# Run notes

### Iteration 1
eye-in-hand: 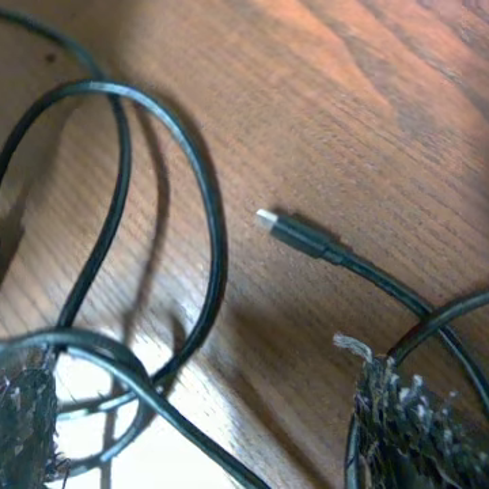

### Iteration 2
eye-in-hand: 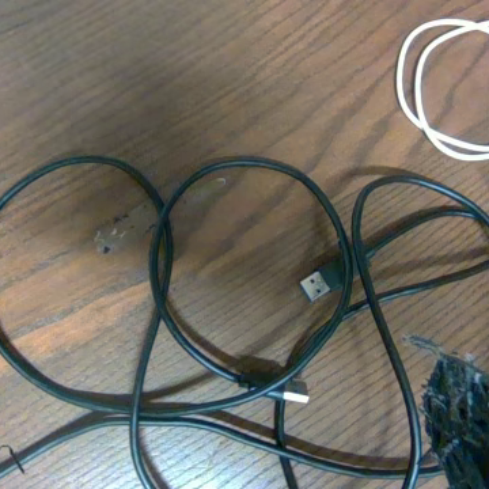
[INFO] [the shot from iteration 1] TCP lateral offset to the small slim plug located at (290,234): right: 31 mm
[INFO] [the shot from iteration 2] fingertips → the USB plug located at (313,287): 160 mm
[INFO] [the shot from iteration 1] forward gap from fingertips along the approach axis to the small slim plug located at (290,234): 65 mm
